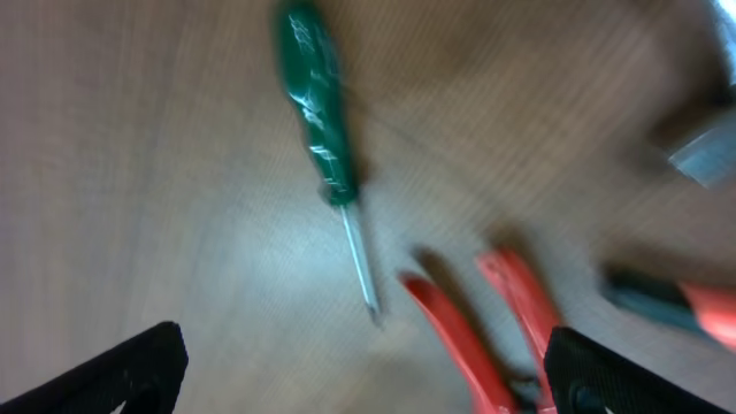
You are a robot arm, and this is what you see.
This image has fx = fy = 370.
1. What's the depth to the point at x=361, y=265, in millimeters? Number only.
171
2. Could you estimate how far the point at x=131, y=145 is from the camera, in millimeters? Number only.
185
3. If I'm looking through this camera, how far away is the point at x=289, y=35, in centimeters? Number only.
12
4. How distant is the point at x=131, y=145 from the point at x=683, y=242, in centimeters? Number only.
24
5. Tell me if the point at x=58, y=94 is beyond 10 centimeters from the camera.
yes
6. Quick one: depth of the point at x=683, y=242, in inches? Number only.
5
